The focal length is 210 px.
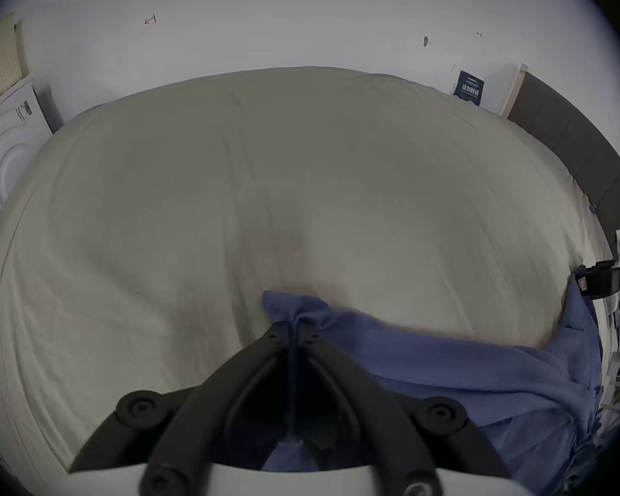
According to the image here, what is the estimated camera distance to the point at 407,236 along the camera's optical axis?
0.526 feet

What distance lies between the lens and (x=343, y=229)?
0.158m

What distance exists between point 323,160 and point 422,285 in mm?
149

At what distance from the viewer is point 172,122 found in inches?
9.96

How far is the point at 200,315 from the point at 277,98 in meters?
0.360

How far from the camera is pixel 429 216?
0.175 m

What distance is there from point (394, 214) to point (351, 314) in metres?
0.094

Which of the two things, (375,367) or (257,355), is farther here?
(375,367)

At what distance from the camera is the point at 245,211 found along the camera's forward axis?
160mm

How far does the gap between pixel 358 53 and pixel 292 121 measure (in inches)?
23.80

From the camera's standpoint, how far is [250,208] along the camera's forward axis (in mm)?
162

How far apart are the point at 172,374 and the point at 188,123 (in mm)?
321

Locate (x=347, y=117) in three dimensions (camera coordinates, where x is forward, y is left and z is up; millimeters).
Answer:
(275, -58, 193)

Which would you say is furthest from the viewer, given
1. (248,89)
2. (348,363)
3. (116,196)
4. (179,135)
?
(248,89)

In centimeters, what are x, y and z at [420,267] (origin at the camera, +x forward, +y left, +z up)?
(14.9, -8.4, -1.5)

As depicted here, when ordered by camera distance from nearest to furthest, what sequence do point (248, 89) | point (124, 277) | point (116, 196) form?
1. point (124, 277)
2. point (116, 196)
3. point (248, 89)

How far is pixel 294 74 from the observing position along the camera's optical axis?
44.4 cm

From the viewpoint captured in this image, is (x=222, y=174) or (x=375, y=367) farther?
(x=222, y=174)

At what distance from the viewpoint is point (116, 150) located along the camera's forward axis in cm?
21.0

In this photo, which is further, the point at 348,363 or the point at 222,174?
the point at 222,174

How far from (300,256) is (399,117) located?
0.324m

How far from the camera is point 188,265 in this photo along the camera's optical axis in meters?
0.133

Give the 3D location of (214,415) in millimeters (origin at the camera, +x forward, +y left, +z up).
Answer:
(44, 25, -48)
